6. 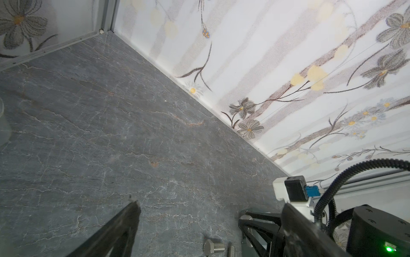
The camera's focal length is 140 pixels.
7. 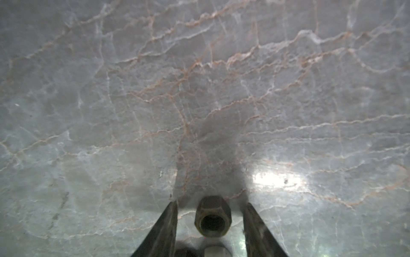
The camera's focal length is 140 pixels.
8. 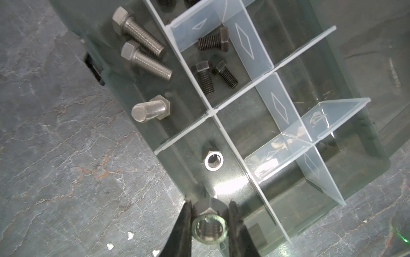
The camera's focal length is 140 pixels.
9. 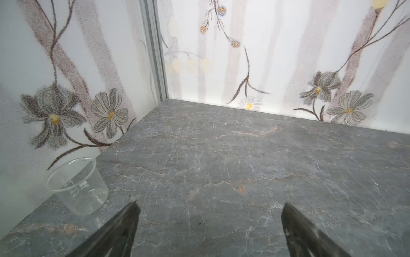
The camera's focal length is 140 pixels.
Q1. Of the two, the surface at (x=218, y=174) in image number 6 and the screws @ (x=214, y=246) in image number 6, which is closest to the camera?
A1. The screws @ (x=214, y=246) in image number 6

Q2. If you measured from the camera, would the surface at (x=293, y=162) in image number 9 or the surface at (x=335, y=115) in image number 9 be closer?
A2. The surface at (x=293, y=162) in image number 9

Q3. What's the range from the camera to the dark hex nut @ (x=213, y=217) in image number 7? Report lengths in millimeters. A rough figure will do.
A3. About 90 mm

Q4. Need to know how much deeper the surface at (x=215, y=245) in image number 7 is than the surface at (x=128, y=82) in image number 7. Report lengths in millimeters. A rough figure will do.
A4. About 27 mm

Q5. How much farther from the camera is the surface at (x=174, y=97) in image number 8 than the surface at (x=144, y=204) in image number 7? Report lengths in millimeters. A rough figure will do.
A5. 74 mm

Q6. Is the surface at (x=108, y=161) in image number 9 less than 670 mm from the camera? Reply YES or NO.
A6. YES

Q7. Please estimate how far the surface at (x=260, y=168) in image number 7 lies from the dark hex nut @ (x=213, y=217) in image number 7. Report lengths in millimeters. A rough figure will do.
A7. About 41 mm

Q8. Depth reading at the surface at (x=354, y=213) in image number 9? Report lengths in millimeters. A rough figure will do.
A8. About 203 mm

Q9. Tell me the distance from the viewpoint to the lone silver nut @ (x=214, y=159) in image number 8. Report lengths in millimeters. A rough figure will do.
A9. About 173 mm

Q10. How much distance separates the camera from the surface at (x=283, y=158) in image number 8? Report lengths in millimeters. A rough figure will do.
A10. About 130 mm

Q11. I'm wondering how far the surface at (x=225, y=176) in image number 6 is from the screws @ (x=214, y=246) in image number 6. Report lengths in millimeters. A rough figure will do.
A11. About 162 mm

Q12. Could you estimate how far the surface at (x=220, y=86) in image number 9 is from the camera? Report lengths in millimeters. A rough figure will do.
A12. About 474 mm

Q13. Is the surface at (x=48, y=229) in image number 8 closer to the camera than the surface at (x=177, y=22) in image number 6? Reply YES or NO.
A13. YES

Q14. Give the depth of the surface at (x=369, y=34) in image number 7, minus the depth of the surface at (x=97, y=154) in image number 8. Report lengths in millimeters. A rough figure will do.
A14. -106 mm

